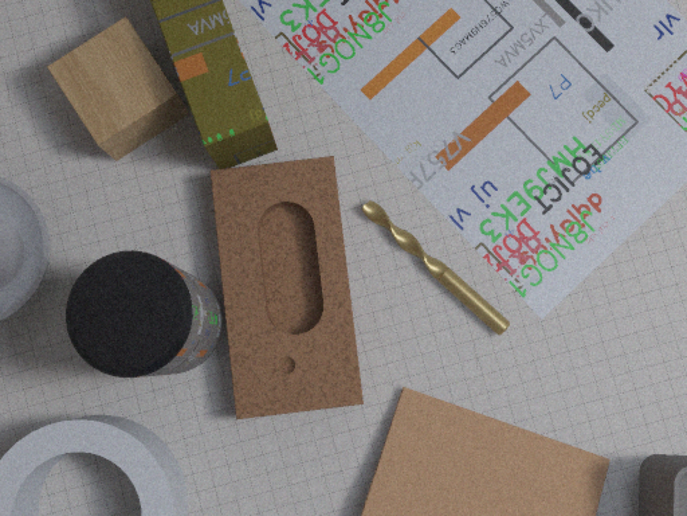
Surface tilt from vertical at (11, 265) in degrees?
90
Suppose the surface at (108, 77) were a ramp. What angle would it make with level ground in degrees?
0
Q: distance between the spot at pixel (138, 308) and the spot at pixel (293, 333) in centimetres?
13.4
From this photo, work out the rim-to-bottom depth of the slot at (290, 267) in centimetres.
1.6
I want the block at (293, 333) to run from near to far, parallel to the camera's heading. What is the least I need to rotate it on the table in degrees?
5
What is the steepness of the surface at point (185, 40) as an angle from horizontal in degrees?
0
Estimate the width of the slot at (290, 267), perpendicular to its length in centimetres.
3.6
